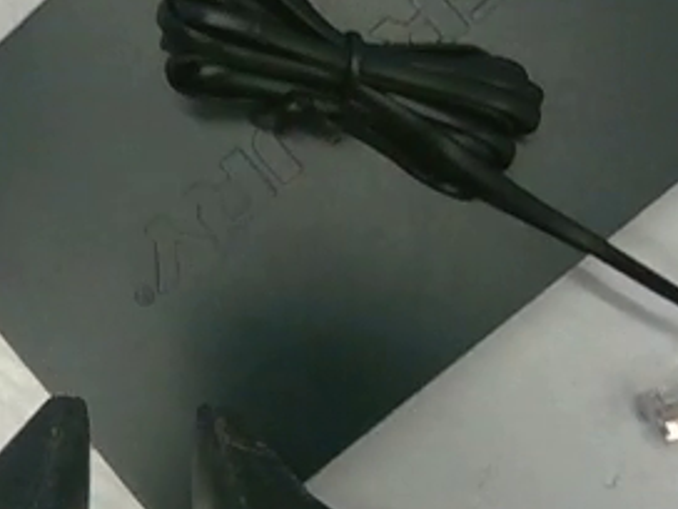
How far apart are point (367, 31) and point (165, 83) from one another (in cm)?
3.7

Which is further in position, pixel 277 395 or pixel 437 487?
pixel 437 487

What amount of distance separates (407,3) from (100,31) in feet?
0.182

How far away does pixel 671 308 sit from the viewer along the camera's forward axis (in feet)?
0.734

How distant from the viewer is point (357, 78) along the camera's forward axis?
18.4 centimetres

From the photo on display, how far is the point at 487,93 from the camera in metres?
0.188

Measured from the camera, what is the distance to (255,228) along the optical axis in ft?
0.649

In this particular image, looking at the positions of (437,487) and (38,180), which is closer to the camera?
(38,180)

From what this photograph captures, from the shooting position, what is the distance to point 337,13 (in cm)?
19.7

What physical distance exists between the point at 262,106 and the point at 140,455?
0.068 metres

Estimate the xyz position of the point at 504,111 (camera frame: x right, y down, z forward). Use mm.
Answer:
(27, -24, 188)

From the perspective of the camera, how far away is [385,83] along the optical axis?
186mm

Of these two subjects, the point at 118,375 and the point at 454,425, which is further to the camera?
the point at 454,425

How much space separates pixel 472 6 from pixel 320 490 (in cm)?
10.0

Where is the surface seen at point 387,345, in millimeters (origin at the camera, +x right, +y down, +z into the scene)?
(8, 16, 199)

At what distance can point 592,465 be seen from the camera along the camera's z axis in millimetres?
225

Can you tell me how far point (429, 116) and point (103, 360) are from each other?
0.073 meters

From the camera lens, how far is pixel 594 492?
0.738 feet

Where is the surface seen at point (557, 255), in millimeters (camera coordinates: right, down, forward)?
(37, 0, 199)

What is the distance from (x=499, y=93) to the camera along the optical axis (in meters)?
0.189

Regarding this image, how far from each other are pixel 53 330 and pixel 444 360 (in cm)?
7.2
